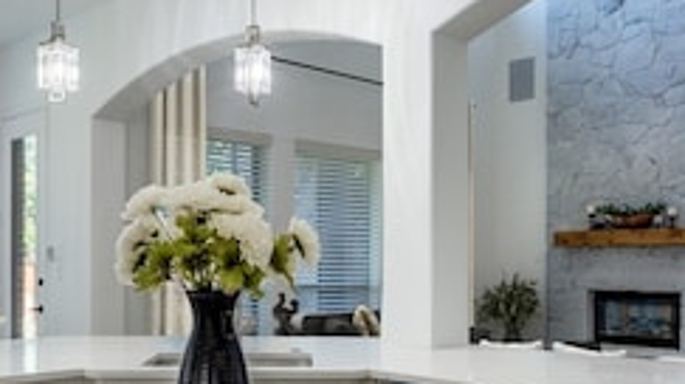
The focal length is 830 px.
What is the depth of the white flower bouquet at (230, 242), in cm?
159.2
